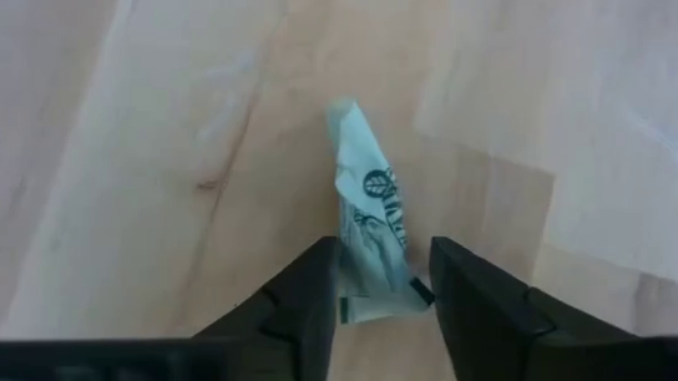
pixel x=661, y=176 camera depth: 11cm
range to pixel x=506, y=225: 11cm
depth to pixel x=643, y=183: 11cm
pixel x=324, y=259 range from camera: 9cm
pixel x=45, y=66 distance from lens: 11cm
